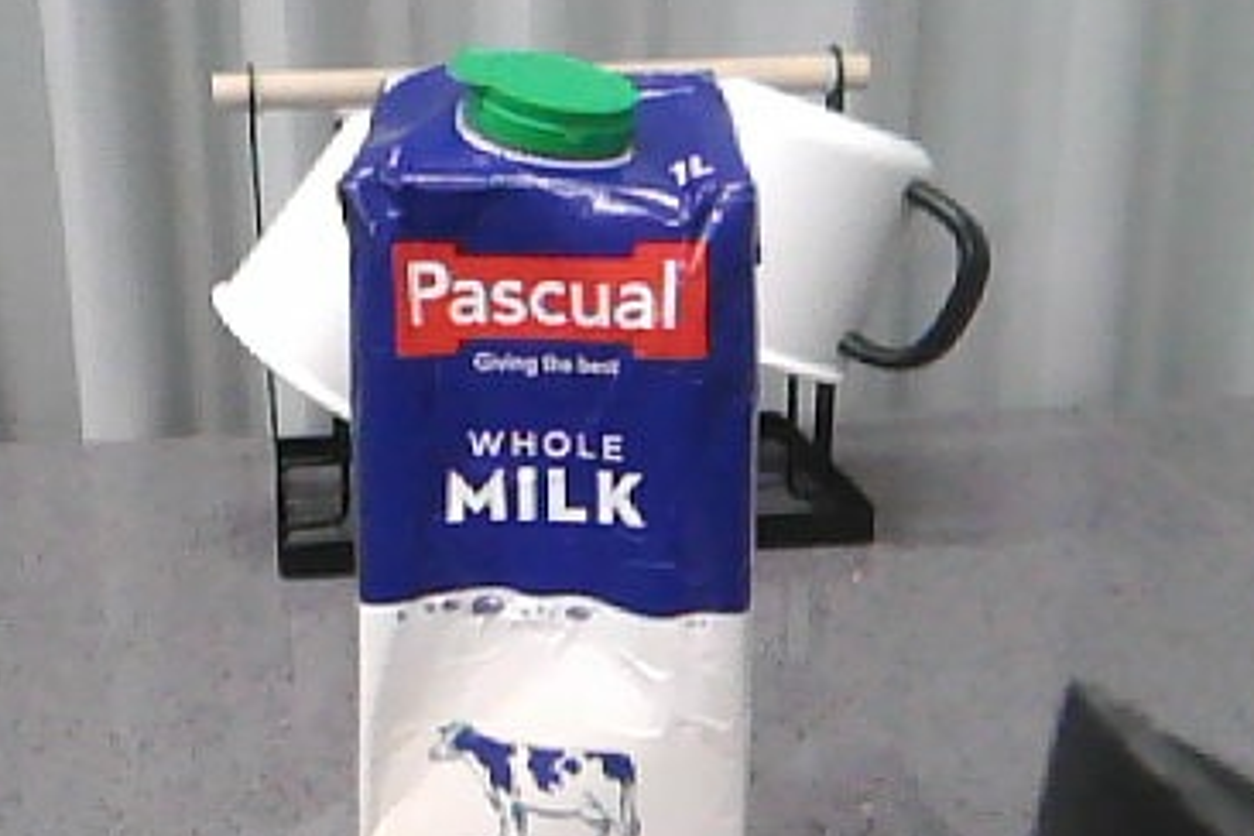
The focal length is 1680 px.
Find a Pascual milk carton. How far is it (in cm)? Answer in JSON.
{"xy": [549, 604], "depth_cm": 30.3}
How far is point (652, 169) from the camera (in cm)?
29.0
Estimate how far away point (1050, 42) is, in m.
0.765
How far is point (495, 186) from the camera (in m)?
0.284
